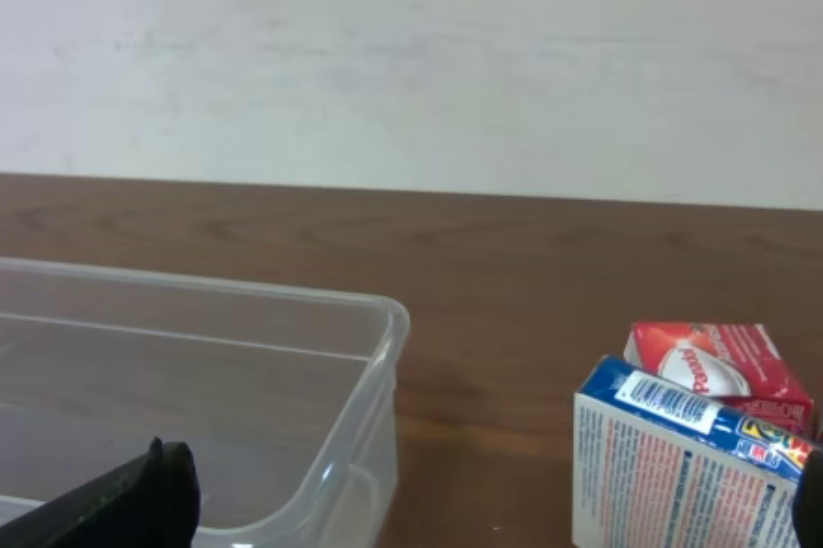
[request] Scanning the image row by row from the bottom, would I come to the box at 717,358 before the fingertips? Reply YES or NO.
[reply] NO.
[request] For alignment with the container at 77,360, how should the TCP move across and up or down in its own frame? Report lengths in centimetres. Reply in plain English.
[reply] The in-plane displacement from the gripper axis to the container at 77,360 amounts to 21.4 cm to the left and 9.5 cm down.
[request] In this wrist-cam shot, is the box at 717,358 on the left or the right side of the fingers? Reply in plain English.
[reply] In this image, the box at 717,358 sits on the gripper's right.
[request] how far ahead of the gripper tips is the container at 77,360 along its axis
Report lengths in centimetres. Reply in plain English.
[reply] To be level with the container at 77,360, the gripper must still advance 18.6 cm.
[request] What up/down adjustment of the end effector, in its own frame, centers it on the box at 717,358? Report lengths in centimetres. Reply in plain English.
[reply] The TCP, moving up or down in the gripper's frame to center on the box at 717,358, needs to go 10.9 cm down.
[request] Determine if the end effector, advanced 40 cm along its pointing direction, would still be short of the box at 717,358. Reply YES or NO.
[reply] NO
